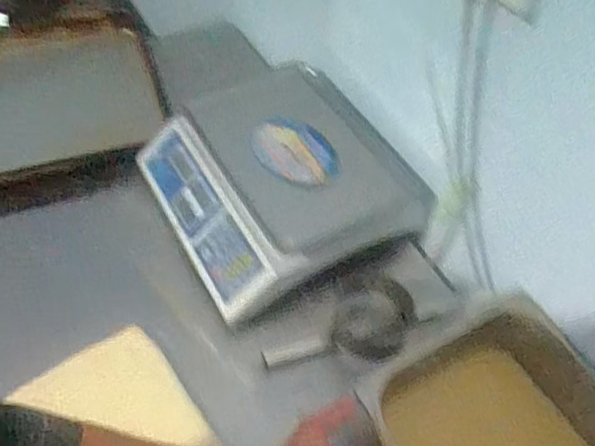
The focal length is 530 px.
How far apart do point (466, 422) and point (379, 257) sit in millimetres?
241

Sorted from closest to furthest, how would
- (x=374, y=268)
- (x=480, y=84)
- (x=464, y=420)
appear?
(x=480, y=84), (x=464, y=420), (x=374, y=268)

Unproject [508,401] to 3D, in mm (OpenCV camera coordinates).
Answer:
(263, 223, 656)

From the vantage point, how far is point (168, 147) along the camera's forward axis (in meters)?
0.817

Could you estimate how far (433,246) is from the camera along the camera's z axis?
2.525 feet

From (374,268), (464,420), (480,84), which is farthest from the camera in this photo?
(374,268)

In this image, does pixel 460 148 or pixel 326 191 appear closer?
pixel 460 148

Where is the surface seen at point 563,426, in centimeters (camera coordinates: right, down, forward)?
(31.5, 24.0, 62.1)

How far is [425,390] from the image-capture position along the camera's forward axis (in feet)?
2.279

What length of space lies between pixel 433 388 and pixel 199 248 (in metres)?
0.377

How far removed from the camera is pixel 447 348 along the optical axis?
0.682 metres

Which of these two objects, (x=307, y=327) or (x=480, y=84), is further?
(x=307, y=327)

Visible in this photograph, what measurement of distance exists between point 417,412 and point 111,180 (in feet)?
1.916

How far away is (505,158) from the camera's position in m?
0.665

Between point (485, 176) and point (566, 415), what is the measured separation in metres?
0.305

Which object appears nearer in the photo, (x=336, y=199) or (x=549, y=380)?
(x=549, y=380)

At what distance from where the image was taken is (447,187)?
0.721 m

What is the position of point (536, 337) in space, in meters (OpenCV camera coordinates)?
(0.292, 0.140, 0.642)

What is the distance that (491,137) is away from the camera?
2.154 feet

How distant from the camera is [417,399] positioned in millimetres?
699

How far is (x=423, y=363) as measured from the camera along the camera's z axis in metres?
0.697

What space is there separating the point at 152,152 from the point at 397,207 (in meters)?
0.387

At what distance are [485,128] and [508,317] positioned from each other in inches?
9.28
